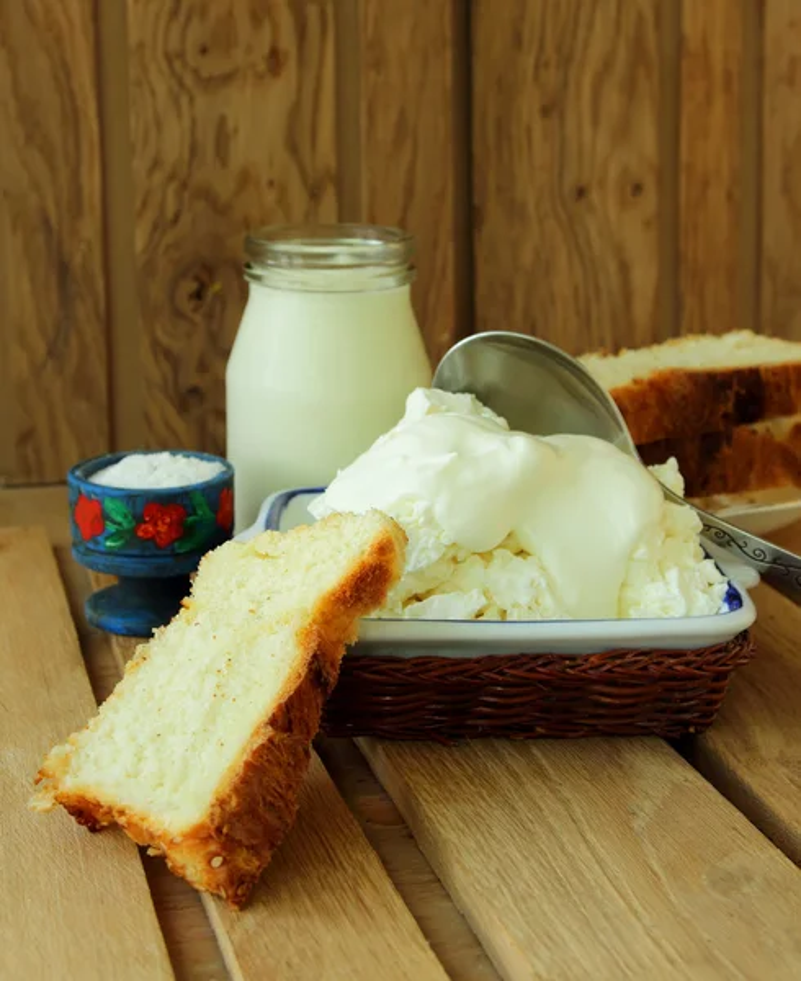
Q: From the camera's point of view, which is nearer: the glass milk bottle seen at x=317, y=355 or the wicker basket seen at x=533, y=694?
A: the wicker basket
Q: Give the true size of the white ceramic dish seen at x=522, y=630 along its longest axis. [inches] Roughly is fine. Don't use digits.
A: seven inches
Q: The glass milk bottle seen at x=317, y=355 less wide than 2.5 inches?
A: no
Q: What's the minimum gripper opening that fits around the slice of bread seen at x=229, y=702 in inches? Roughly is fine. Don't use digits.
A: three inches
